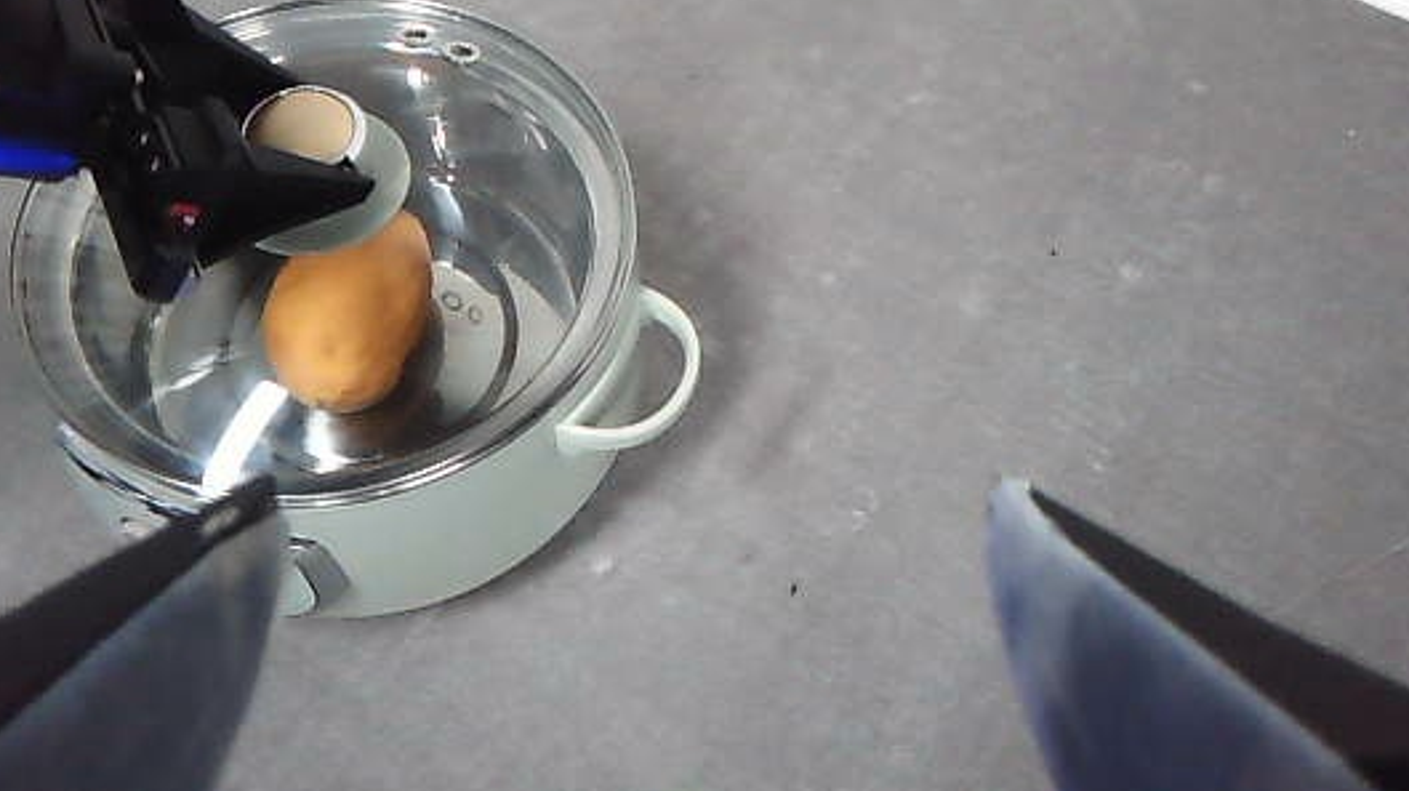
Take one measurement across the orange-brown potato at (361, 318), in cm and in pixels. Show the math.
Real size ≈ 7.1 cm
Opposite edges: (271, 357), (430, 289)
Size in the image = √((430 − 271)² + (357 − 289)²) = 173 px
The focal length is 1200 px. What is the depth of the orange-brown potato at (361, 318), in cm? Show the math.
Depth = focal length × real size ÷ size in the image = 1200 × 7.1 ÷ 173 = 49.2 cm
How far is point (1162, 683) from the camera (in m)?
0.10
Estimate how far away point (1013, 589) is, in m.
0.12
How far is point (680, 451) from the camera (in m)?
0.57
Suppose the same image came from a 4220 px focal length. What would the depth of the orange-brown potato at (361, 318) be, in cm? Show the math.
Depth = focal length × real size ÷ size in the image = 4220 × 7.1 ÷ 173 = 173.2 cm
